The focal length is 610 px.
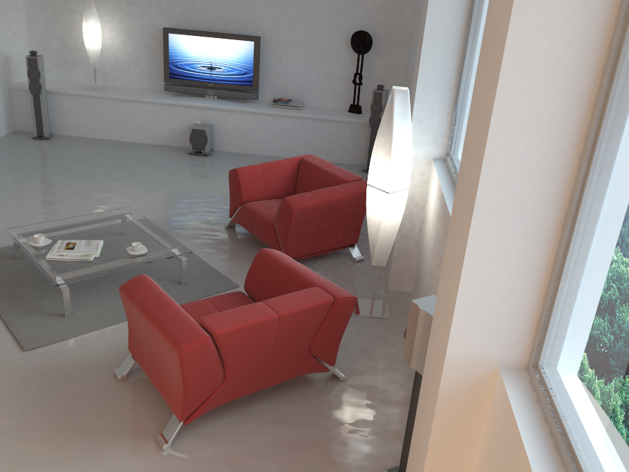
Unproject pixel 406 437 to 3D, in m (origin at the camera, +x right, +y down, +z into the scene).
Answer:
(0.47, 1.03, 3.12)

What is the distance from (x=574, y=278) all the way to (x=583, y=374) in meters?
0.31

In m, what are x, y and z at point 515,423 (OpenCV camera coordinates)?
(0.66, 0.61, 1.98)

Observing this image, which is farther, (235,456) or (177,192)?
(177,192)

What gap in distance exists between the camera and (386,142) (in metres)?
4.36

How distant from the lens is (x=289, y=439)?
3528 mm

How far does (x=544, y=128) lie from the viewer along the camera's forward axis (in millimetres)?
1900

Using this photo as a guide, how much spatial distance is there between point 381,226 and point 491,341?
239 cm

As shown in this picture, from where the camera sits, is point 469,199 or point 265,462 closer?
point 469,199

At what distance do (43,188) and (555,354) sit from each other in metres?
6.27

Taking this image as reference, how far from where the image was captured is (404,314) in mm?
4933

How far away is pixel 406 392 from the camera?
13.1 feet

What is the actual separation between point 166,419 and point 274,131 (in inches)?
222

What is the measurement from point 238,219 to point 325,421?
272 cm

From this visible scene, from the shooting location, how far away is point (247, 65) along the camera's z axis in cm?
867

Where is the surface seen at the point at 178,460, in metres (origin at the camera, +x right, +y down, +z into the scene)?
(-0.73, 1.21, 3.33)

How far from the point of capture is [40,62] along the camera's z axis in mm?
8291

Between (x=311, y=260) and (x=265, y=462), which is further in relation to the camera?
(x=311, y=260)

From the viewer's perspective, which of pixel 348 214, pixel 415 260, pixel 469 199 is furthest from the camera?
pixel 348 214

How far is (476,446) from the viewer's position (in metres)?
2.41

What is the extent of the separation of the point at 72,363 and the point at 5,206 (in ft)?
9.94

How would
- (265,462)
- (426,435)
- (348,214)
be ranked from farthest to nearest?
(348,214) → (265,462) → (426,435)

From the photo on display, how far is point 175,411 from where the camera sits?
341 centimetres
